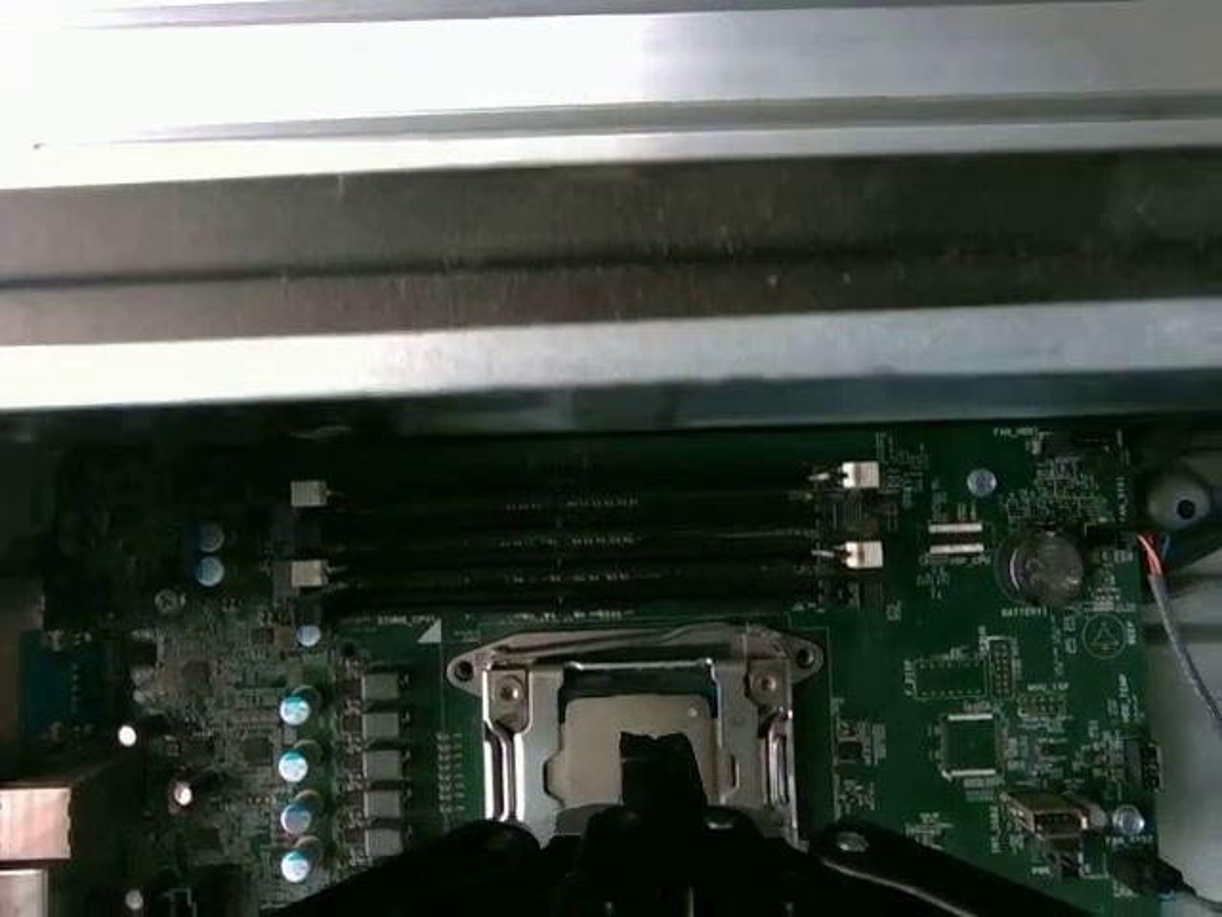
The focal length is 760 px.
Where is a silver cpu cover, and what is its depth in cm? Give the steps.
Location: (562, 692)
Endpoints: (483, 730), (789, 732)
Span in the image = √((789 - 483)² + (732 - 730)²) = 306 px
Physical span ≈ 8.2 cm
Distance from the camera = focal length · physical span / span in the image = 760 · 8.2 / 306 = 20.4 cm
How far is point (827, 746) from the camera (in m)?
0.21
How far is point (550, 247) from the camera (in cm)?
6.2
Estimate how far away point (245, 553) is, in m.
0.21
